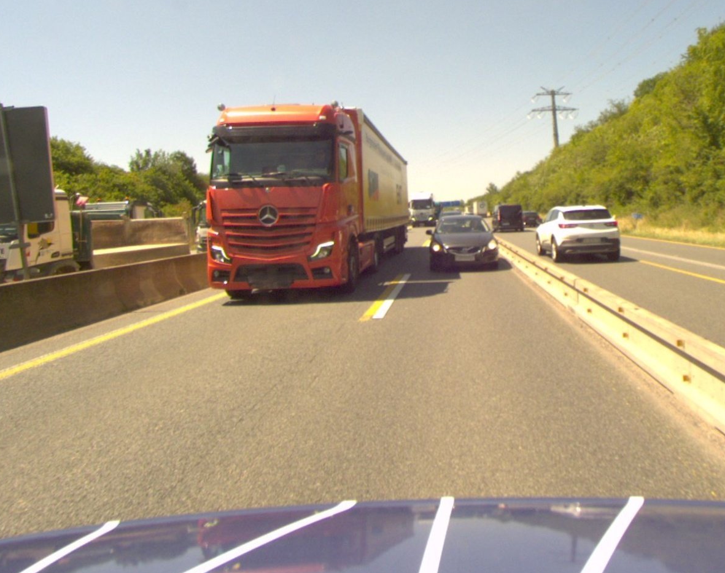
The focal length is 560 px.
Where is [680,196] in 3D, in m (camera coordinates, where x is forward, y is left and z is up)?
(29.47, -18.48, 5.07)

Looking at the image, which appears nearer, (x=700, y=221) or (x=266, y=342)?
(x=266, y=342)

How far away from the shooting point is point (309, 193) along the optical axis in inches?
397

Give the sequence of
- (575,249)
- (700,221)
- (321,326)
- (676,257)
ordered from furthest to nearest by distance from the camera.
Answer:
(700,221) → (676,257) → (575,249) → (321,326)

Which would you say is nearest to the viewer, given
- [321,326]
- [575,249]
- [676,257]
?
[321,326]

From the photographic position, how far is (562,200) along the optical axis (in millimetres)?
57038

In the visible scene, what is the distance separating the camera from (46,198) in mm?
10441

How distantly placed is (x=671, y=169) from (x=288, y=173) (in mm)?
26020

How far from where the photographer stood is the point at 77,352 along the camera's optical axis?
329 inches

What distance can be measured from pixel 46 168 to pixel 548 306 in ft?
29.4

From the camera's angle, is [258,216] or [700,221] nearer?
[258,216]

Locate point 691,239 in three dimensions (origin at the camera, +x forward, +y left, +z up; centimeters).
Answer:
(2088, -1347, 182)

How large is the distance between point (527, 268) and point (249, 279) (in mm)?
6259

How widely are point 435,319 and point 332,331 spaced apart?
1628 mm

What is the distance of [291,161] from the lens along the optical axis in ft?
39.2

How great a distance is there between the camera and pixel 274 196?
1014 cm

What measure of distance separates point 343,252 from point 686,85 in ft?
122

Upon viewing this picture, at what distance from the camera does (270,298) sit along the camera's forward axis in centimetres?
1220

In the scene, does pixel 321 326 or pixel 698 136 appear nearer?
pixel 321 326

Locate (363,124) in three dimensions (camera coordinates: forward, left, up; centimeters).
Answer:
(1277, -11, 375)

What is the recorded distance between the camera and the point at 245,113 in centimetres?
1061

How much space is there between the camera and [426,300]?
34.7 feet

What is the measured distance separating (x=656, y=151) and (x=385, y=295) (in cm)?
3058
